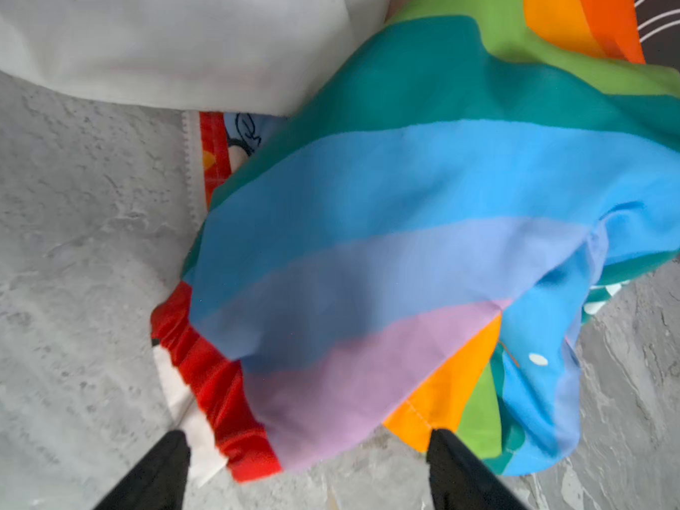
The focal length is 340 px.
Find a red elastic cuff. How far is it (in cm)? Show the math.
Pixel: (220, 394)
Endpoints: (167, 300), (268, 476)
Size in the image = √((268 - 167)² + (476 - 300)²) = 203 px
Physical size ≈ 7.0 cm
Distance = focal length × physical size / size in the image = 340 × 7.0 / 203 = 11.7 cm
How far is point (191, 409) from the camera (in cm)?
15.6
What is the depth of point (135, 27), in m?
0.149
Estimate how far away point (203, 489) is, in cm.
15.7
